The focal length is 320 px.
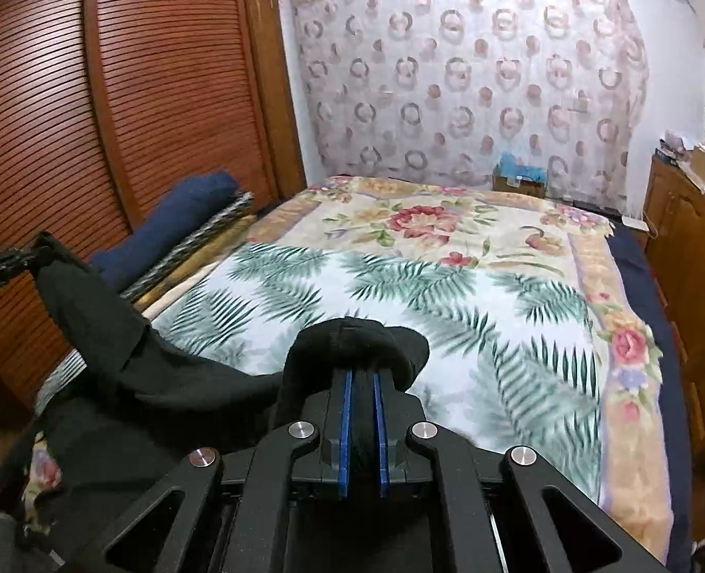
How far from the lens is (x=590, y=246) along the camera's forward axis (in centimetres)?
90.6

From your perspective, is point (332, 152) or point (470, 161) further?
point (332, 152)

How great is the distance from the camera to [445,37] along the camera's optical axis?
1.47 metres

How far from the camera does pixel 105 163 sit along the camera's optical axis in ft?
2.41

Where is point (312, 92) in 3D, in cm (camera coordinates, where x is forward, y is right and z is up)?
(206.5, -29.5, 140.1)

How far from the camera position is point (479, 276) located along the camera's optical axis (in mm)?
389

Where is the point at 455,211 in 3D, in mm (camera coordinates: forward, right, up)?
(1189, 390, 285)

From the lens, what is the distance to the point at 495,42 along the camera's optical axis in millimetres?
1364

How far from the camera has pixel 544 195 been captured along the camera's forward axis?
153.1cm

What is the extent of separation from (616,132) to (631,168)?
0.23 meters

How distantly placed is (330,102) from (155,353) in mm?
2293

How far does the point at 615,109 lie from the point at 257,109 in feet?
6.26

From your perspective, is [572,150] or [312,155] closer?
[572,150]

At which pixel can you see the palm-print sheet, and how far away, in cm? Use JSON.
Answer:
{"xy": [415, 296], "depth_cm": 37.4}

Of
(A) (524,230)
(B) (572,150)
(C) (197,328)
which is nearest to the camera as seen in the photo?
(C) (197,328)

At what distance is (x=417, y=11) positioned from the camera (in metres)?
1.42

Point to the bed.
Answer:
(623, 457)

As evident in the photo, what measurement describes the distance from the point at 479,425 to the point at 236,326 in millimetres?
281

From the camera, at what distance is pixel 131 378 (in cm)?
18.5
